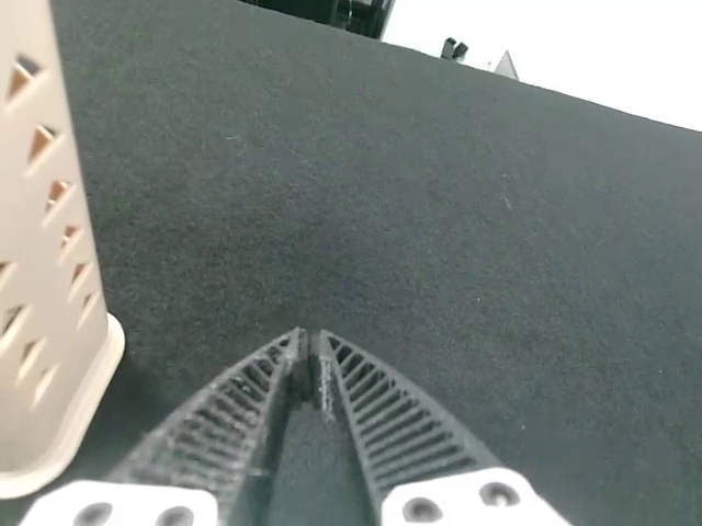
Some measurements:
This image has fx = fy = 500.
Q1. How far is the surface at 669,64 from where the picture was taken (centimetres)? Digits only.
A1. 102.4

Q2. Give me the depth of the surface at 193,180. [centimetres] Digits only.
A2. 27.7

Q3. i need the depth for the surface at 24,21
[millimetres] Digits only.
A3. 97

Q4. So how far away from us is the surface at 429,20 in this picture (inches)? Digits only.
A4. 71.0

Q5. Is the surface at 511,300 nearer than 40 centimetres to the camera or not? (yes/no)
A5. yes

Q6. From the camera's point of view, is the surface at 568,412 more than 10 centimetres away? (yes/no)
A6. yes

